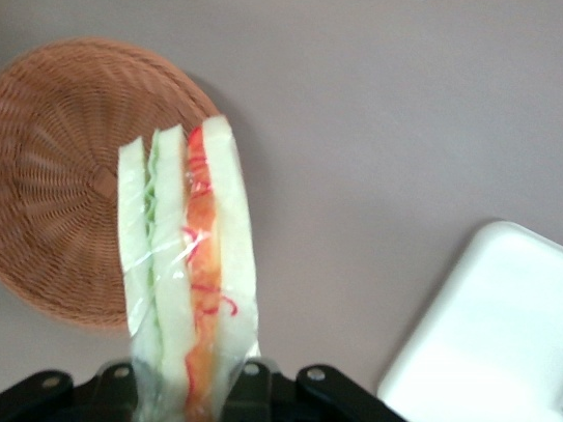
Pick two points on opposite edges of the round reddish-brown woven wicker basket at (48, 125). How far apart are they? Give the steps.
Real span ≈ 26.5 cm
Edges: (14, 292), (122, 44)
Apparent span = sqrt((122 - 14)^2 + (292 - 44)^2) = 270 px
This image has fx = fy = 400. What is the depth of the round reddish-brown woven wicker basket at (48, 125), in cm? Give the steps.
Depth = focal length * real span / apparent span = 400 * 26.5 / 270 = 39.3 cm
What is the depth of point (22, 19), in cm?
41.5
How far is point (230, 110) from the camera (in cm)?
42.0
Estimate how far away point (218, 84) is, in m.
0.42
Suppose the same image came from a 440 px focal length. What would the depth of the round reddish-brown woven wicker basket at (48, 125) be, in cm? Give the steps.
Depth = focal length * real span / apparent span = 440 * 26.5 / 270 = 43.2 cm
